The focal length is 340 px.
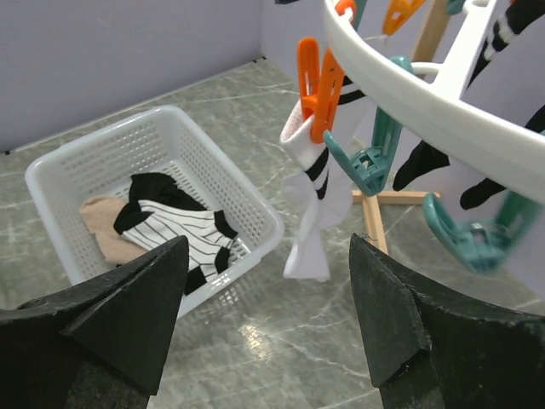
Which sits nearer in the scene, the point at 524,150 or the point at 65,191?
the point at 524,150

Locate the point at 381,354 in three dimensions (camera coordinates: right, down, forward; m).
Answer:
(0.031, 0.046, 0.101)

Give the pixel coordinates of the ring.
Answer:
(400, 89)

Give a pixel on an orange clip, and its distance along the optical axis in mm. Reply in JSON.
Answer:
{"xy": [315, 83], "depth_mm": 197}

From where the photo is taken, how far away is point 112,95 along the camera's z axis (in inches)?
29.84

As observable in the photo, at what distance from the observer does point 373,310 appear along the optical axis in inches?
4.31

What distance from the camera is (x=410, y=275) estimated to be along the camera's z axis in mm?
97

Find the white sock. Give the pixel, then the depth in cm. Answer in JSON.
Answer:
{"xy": [308, 223], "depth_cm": 27.5}

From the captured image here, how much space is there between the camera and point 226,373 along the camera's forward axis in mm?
448

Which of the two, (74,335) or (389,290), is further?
(389,290)

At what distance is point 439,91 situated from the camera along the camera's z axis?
4.67 inches

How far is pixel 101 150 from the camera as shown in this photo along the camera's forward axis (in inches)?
22.07

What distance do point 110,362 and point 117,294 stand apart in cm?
1.6

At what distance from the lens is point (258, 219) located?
0.50 metres

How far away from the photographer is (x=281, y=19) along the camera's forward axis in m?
0.78

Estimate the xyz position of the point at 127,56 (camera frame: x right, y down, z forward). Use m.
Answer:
(-0.329, -0.316, 0.718)

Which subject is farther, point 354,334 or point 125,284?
point 354,334

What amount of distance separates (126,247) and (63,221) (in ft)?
0.31

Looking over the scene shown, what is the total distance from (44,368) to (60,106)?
80.8 cm

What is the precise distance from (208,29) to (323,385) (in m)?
0.77
